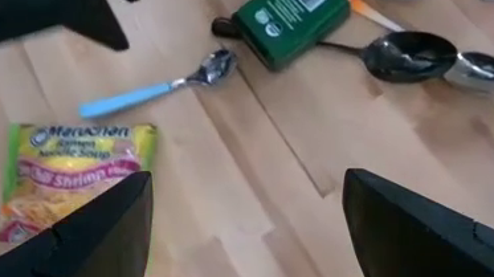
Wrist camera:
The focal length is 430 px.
Operator: What depth does the camera see the green packet at (292, 7) at in cm? Roughly is fine.
Robot: 35 cm
Operator: How far should you strafe to line up with the green packet at (292, 7) in cm? Roughly is fine.
Robot: right by 5 cm
